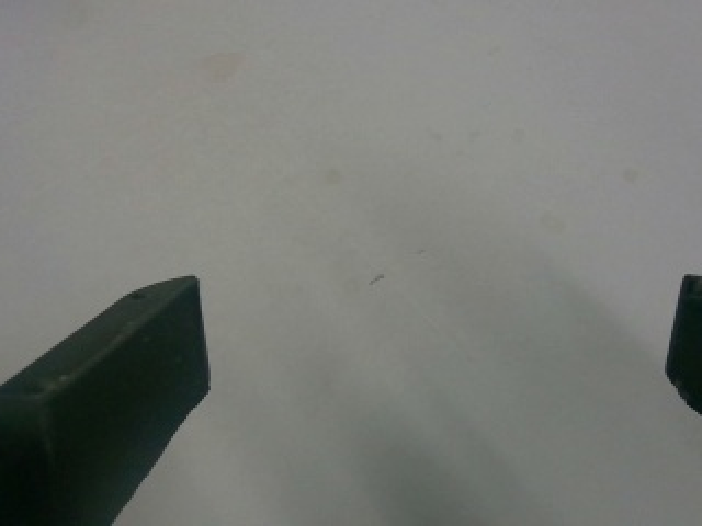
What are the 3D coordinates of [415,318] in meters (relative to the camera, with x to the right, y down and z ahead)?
(0.023, 0.019, 0.164)

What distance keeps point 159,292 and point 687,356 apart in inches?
3.71

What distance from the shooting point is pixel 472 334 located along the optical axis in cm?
15.9

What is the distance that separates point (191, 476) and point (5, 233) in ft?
0.412

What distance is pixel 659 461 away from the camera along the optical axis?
0.134 m

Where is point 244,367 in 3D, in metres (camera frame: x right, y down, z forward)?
(-0.035, 0.035, 0.162)

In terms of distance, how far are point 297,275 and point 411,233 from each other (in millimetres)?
45

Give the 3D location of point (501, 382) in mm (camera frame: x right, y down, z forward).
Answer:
(49, 39, 150)

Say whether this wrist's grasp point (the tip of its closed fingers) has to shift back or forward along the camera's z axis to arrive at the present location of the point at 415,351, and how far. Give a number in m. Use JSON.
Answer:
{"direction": "forward", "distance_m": 0.047}

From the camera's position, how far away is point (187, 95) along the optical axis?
22.7 centimetres

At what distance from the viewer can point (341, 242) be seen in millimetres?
182

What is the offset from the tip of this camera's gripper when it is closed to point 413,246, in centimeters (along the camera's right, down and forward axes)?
(0.5, -1.3, 6.7)

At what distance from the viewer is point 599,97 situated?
0.206 metres

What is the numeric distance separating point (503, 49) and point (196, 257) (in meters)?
0.172

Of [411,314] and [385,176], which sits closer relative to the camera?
[411,314]

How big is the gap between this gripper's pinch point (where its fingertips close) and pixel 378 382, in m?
0.055

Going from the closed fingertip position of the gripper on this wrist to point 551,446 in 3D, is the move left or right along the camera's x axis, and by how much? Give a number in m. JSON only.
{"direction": "right", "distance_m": 0.042}

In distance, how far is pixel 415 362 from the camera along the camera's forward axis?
0.156 m

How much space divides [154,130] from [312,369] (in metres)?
0.133

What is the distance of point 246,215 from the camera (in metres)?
0.191

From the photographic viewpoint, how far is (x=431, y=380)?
0.503 feet

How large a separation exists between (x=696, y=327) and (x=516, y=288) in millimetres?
87

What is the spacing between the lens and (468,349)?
157 mm

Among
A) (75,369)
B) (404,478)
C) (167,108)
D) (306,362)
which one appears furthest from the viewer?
(167,108)

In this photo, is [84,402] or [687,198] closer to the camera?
[84,402]

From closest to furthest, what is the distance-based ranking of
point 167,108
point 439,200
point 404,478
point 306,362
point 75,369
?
point 75,369 → point 404,478 → point 306,362 → point 439,200 → point 167,108

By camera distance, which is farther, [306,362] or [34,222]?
[34,222]
